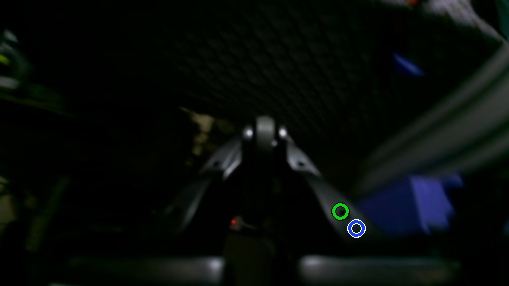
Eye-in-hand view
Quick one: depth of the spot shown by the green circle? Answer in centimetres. 6.6 centimetres
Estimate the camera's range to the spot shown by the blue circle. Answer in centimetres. 6.0 centimetres
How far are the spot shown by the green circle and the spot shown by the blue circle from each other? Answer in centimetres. 0.7 centimetres
